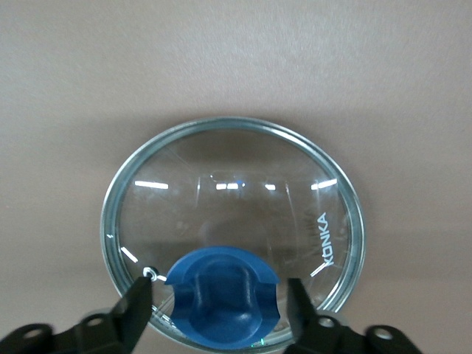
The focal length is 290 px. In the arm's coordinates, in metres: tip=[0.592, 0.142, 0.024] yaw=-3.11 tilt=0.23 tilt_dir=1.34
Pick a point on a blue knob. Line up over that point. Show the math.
Blue knob: pixel (220, 299)
Going straight down, the gripper lands at: (220, 288)
Error right in the image ≈ 0.002 m
Error up in the image ≈ 0.004 m
Image right, in the arm's axes = (cos(yaw), sin(yaw)) = (cos(-3.11), sin(-3.11)) = (-1.000, -0.032)
Image up, in the arm's axes = (-sin(yaw), cos(yaw)) = (0.032, -1.000)
Move = error right * image right + error up * image up = 0.002 * (-1.000, -0.032) + 0.004 * (0.032, -1.000) = (-0.002, -0.004) m
Goal = tip + move = (0.592, 0.142) + (-0.002, -0.004) = (0.590, 0.138) m
Distance to move = sqrt((-0.002)^2 + (-0.004)^2) = 0.004 m
Already lined up (within 0.02 m)? 0.004 < 0.02, so yes
